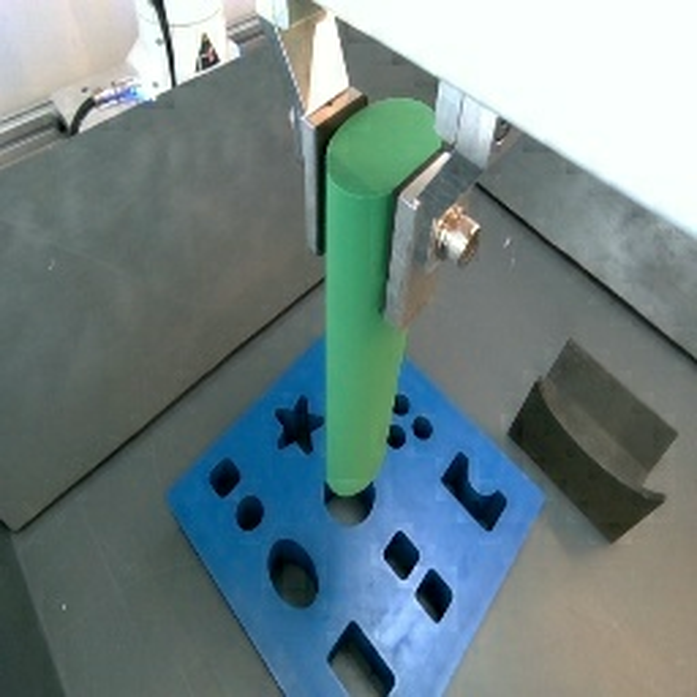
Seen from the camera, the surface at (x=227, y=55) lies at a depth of 25 inches.
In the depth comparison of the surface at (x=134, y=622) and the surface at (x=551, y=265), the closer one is the surface at (x=134, y=622).
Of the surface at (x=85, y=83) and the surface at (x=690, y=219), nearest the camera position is the surface at (x=690, y=219).
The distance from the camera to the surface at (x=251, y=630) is 12 inches.
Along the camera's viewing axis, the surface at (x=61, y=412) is 15 inches out.
